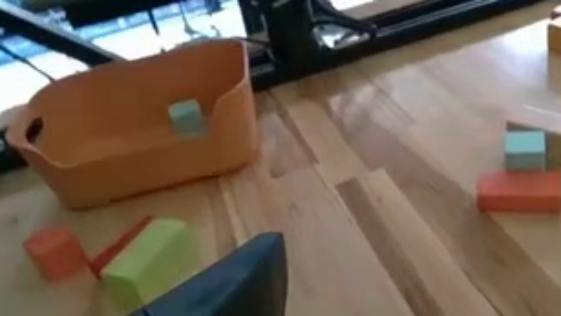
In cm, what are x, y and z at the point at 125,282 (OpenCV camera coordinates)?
(-10.0, 8.2, 41.5)

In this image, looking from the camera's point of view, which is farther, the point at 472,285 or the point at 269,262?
the point at 472,285

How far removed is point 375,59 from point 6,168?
0.405 m

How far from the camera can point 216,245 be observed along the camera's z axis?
0.467 meters

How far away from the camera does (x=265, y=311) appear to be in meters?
0.094

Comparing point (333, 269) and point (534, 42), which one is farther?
point (534, 42)

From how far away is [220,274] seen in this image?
90mm

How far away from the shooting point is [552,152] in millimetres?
433

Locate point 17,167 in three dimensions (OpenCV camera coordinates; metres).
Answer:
(-0.264, 0.009, 0.660)

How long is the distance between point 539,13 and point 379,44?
0.670ft

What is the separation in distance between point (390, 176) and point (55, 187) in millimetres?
282

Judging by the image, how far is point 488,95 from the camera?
552mm

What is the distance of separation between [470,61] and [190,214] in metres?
0.335

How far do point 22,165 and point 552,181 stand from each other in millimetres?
521

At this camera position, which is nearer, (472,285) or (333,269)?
(472,285)

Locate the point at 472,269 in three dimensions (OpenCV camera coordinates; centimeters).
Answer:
(12.6, 7.3, 37.4)

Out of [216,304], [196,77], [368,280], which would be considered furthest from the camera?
[196,77]

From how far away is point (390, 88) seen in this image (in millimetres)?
611

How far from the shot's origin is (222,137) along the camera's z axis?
52.5cm

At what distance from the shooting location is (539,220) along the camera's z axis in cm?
39.4

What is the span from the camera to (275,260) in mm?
99

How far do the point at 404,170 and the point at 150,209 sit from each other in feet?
0.717

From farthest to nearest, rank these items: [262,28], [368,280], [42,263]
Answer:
1. [262,28]
2. [42,263]
3. [368,280]
